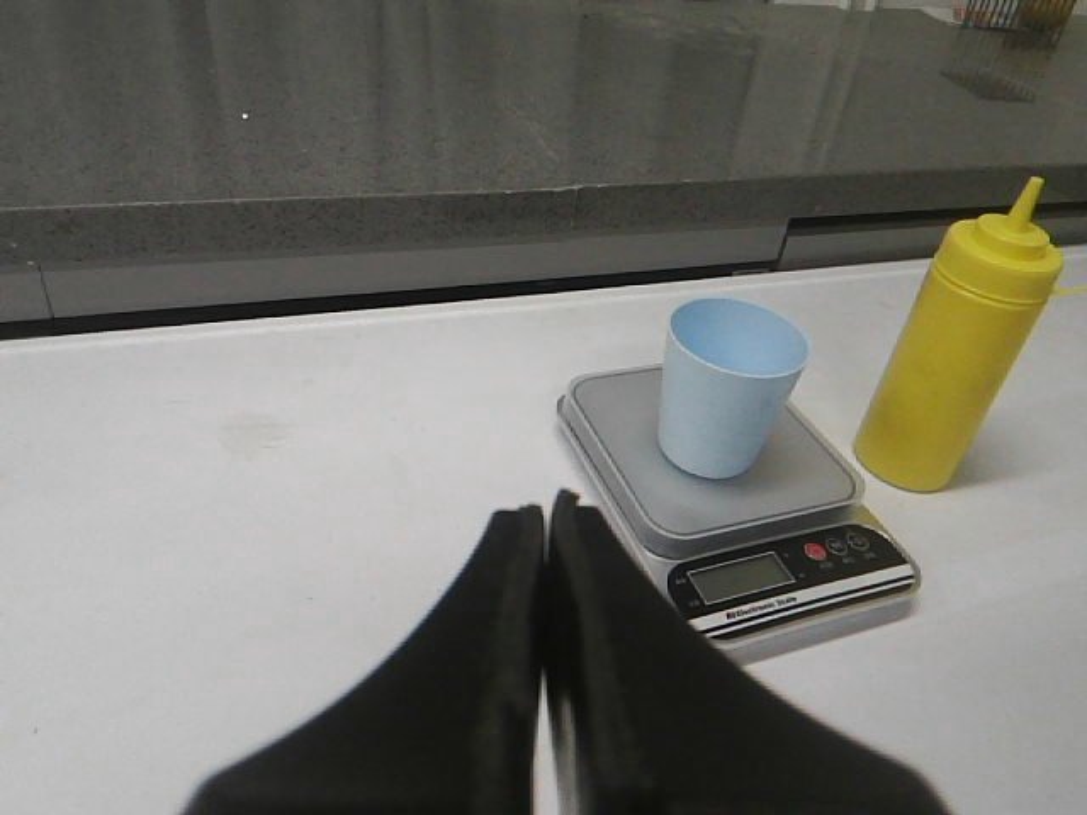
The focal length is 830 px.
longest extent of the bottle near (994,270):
7.9 inches
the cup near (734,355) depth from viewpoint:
18.8 inches
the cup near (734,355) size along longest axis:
3.9 inches
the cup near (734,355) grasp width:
2.6 inches
